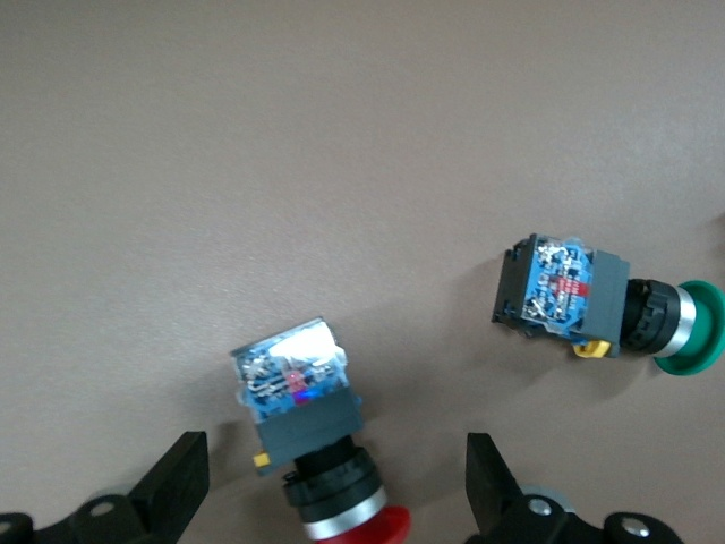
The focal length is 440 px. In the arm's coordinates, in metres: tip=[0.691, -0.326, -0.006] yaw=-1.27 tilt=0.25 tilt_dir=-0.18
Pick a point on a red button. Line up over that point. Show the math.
Red button: pixel (308, 435)
Spot straight below the gripper: (338, 443)
Error right in the image ≈ -0.010 m
Error up in the image ≈ 0.007 m
Image right, in the arm's axes = (cos(yaw), sin(yaw)) = (cos(-1.27), sin(-1.27)) = (0.296, -0.955)
Image up, in the arm's axes = (-sin(yaw), cos(yaw)) = (0.955, 0.296)
Move = error right × image right + error up × image up = -0.010 × (0.296, -0.955) + 0.007 × (0.955, 0.296) = (0.004, 0.012) m
Goal = tip + move = (0.691, -0.326) + (0.004, 0.012) = (0.695, -0.314) m
Distance to move = √(0.004² + 0.012²) = 0.013 m
Lined up to begin with (within 0.02 m)? 0.013 < 0.02, so yes
